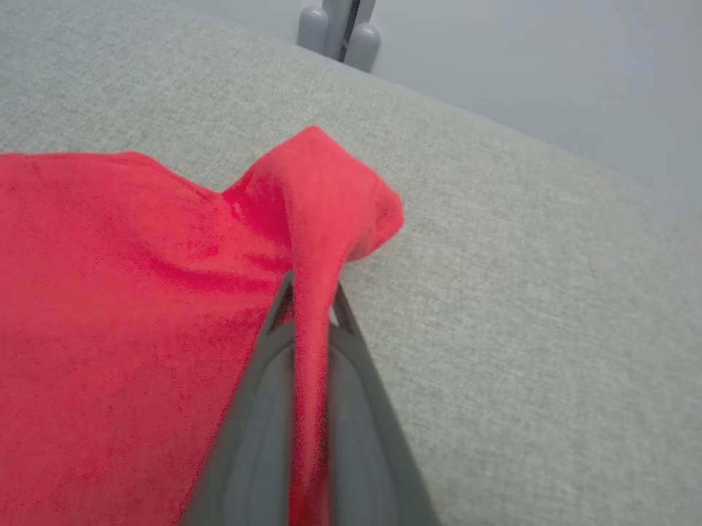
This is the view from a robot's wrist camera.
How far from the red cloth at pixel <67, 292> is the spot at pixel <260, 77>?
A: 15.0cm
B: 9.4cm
A

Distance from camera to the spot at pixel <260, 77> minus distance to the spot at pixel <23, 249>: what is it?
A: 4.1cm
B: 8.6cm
B

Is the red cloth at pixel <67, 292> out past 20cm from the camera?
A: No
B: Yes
A

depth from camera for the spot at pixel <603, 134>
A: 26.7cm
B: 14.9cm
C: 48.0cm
C

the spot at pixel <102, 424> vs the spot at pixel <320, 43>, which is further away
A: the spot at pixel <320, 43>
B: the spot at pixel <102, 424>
A

